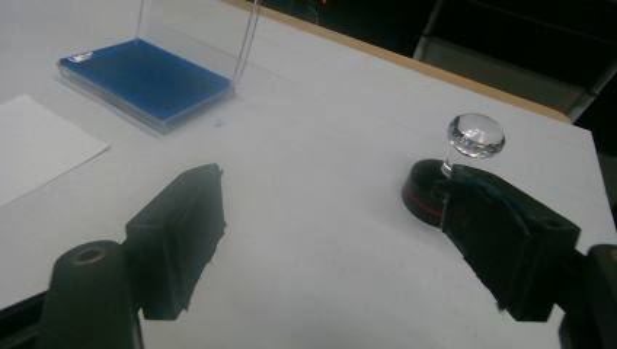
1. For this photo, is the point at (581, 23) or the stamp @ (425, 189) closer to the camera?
stamp @ (425, 189)
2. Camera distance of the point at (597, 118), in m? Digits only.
1.36
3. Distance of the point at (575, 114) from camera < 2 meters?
yes
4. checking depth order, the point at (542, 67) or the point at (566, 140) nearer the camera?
point at (566, 140)
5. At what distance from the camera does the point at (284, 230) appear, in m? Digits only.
0.21
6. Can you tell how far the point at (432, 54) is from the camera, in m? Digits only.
1.58
